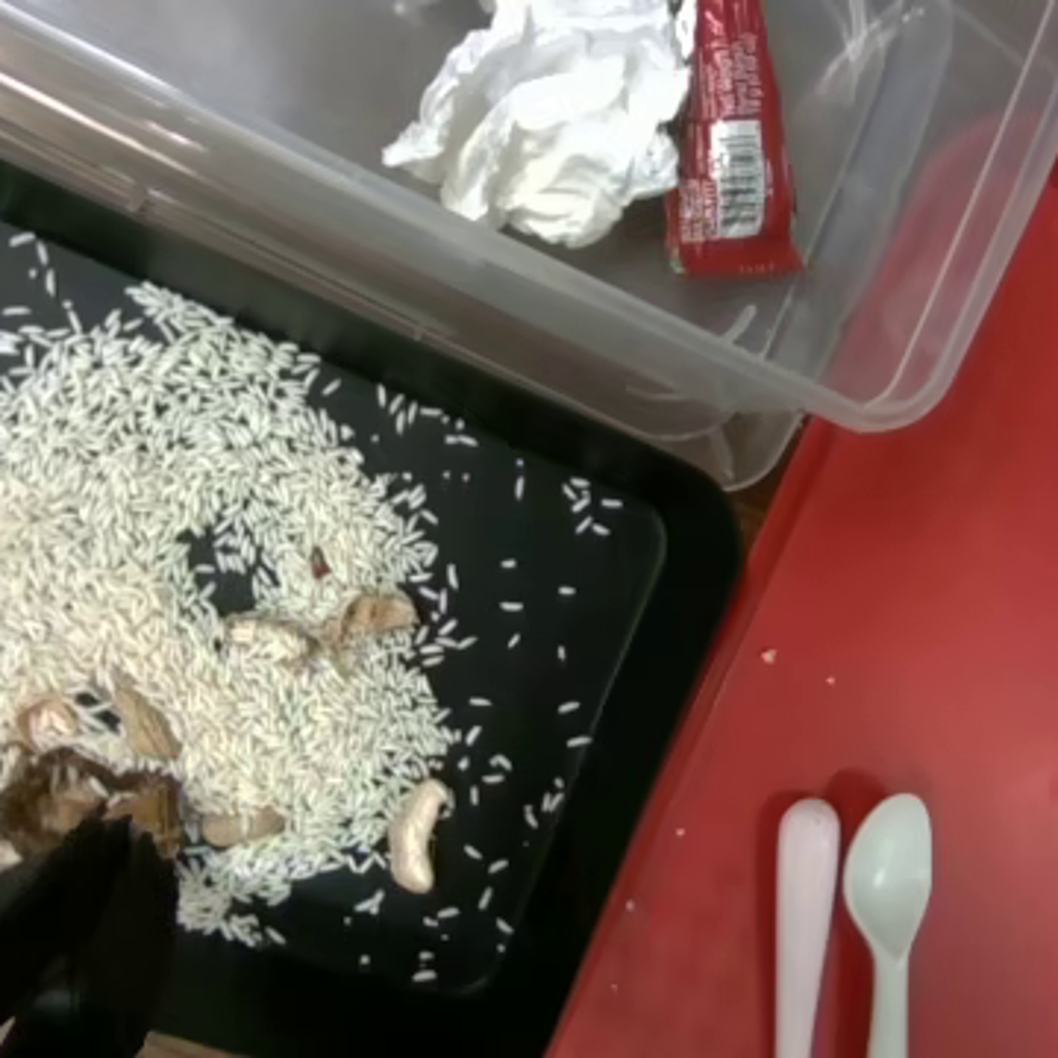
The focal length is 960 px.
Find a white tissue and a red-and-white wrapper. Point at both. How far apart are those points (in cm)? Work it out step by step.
White tissue: at (539, 142), depth ≈ 26.1 cm
Red-and-white wrapper: at (733, 201), depth ≈ 28.0 cm
Gap in the image plane ≈ 5.6 cm
Depth gap = 28.0 - 26.1 = 1.9 cm
Straight-line distance = √(gap in the image plane² + depth gap²) = √(5.6² + 1.9²) = 5.9 cm
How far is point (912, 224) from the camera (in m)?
0.306
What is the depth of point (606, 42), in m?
0.258
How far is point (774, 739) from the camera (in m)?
0.315
